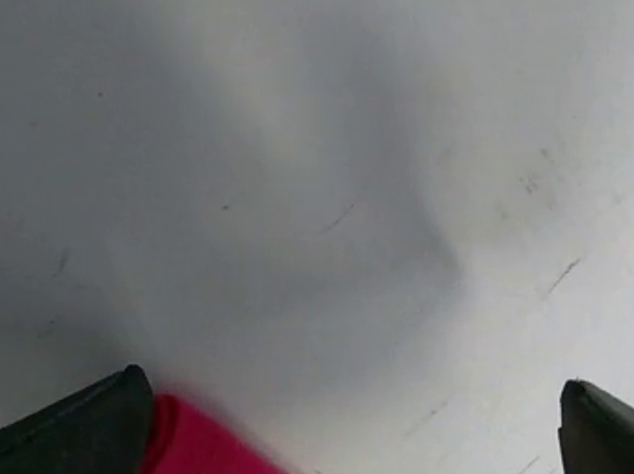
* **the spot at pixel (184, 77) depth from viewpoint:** 12.9 centimetres
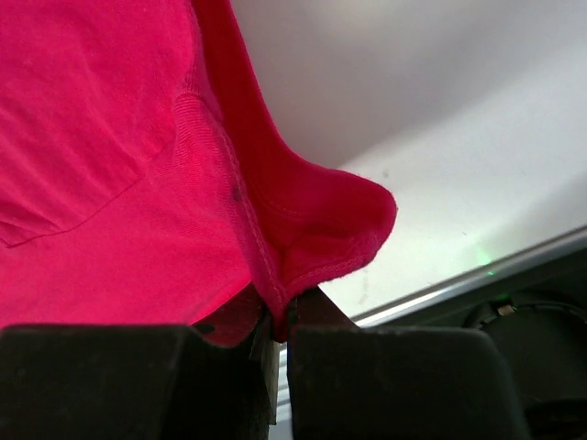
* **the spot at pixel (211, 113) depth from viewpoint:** 12.3 centimetres
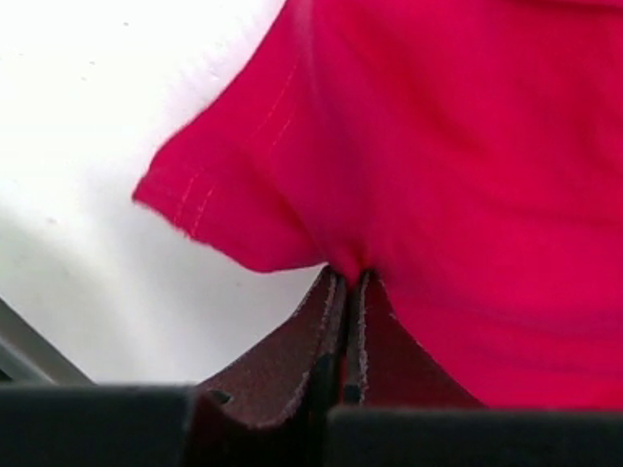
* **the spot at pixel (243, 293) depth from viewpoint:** 21.1 centimetres
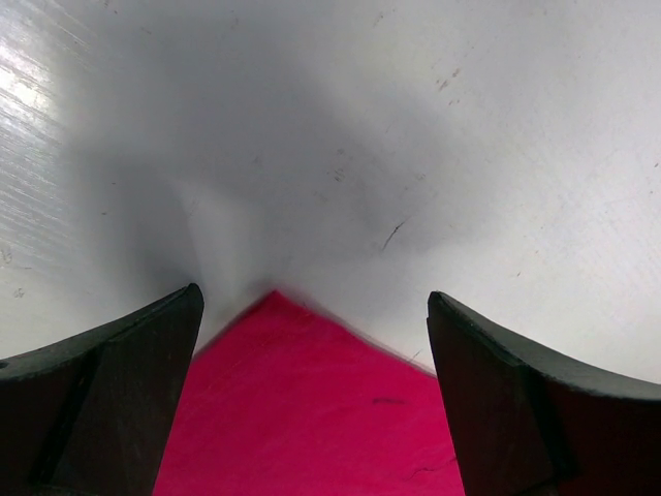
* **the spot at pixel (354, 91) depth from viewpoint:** 12.4 centimetres
